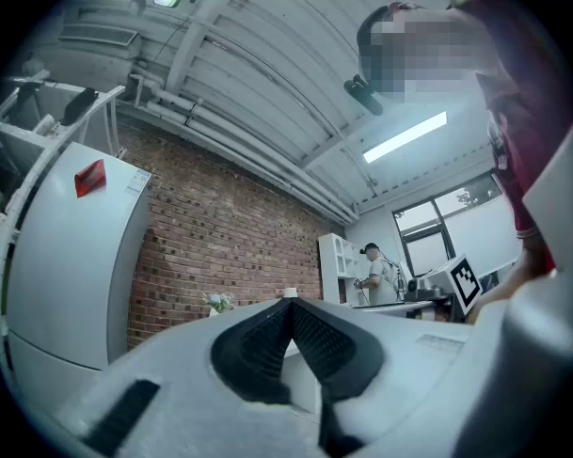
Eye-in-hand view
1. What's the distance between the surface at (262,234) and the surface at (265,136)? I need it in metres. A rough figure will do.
Straight line: 1.3 metres.
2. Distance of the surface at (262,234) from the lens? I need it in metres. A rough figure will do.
Close to 1.6 metres.
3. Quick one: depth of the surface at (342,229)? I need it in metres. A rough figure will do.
The camera is 3.2 metres from the surface at (342,229).
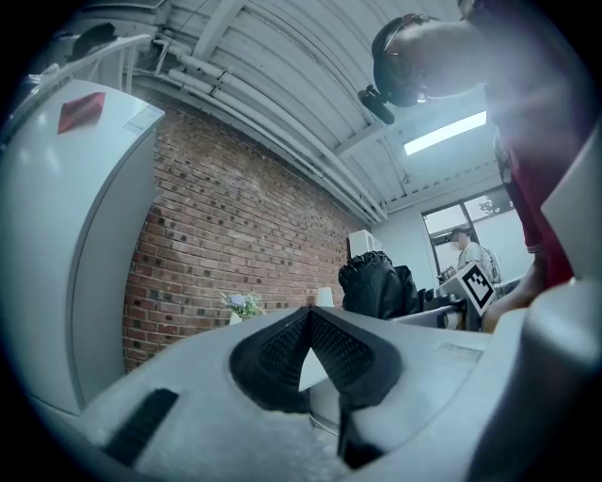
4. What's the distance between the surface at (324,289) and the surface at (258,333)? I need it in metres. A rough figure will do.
Straight line: 1.2 metres.
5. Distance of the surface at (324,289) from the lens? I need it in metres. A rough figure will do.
Close to 1.2 metres.
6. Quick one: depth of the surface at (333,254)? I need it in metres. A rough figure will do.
The camera is 1.7 metres from the surface at (333,254).
